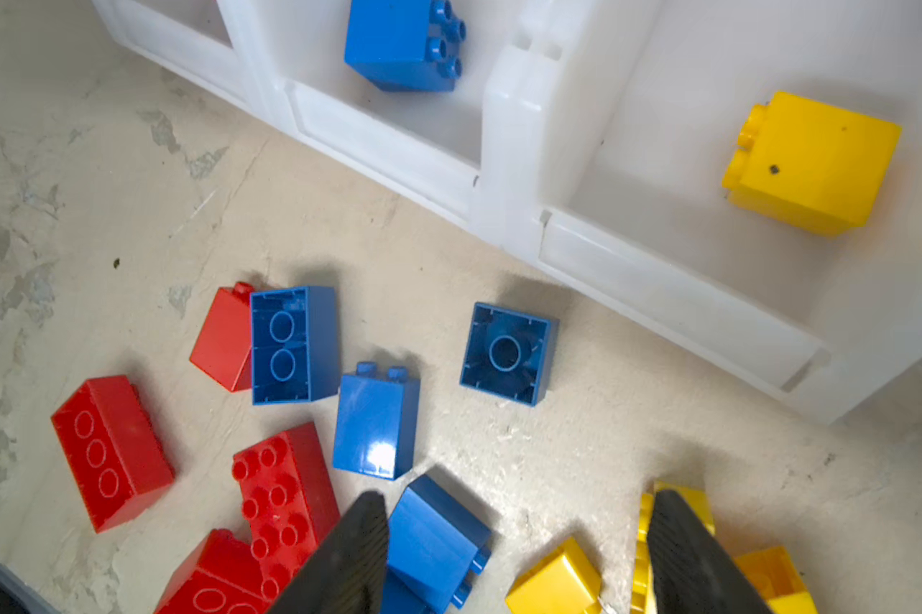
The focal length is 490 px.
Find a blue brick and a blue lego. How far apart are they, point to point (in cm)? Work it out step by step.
Blue brick: at (509, 350), depth ≈ 20.1 cm
Blue lego: at (404, 38), depth ≈ 20.1 cm
Offset across the image ≈ 12.8 cm
Depth offset = 20.1 - 20.1 = 0.0 cm
Distance = √(offset across the image² + depth offset²) = √(12.8² + 0.0²) = 12.8 cm
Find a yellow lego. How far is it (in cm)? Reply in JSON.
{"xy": [552, 594], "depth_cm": 18.4}
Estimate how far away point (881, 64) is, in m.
0.18
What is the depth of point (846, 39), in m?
0.18
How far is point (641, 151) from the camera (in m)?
0.20
